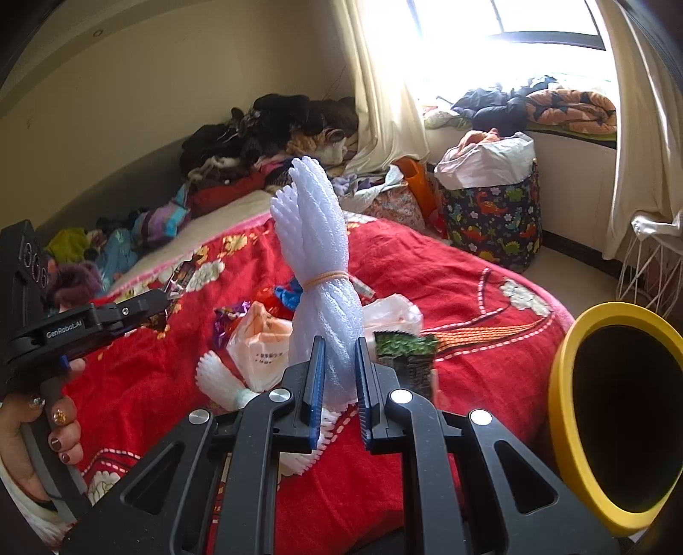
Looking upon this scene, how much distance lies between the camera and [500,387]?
0.626 feet

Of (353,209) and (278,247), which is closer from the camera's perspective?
(278,247)

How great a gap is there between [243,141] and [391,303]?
1760mm

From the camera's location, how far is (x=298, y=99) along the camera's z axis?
1.47 metres

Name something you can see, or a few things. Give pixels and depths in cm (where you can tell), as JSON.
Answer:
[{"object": "pale plastic bag", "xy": [260, 346], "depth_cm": 20.2}, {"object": "purple foil wrapper", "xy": [230, 318], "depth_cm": 29.6}, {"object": "green packet", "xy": [406, 346], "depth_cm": 19.0}, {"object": "yellow-rimmed bin", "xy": [563, 384]}, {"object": "red bedspread", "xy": [448, 290], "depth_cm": 31.4}]

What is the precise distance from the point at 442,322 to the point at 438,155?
5.348 feet

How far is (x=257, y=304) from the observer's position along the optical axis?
23.3cm

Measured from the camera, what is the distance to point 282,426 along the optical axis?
6.6 cm

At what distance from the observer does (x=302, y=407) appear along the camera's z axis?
0.239 ft

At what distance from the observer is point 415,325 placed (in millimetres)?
200

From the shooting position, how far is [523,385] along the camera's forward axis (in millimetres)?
190

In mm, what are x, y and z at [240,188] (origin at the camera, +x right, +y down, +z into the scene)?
(-633, -583, 1516)

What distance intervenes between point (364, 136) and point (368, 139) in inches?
1.52

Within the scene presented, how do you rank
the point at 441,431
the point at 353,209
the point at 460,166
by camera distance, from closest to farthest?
the point at 441,431
the point at 460,166
the point at 353,209

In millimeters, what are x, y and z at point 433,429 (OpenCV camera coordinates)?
(26, 42, 61)

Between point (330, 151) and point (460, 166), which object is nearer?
point (460, 166)

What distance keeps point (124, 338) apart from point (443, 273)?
0.58m

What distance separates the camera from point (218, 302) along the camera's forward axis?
0.35m
